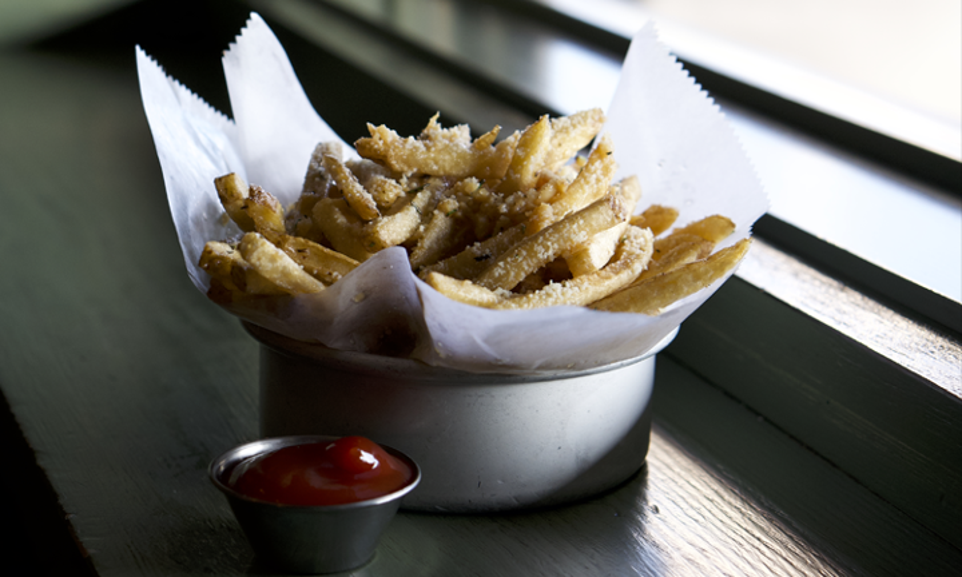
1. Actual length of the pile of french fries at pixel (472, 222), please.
around 15.7cm
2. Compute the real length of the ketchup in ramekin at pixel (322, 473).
around 4.9cm
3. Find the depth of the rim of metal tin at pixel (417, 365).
around 37.2cm
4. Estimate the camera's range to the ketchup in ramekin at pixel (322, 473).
around 35.9cm
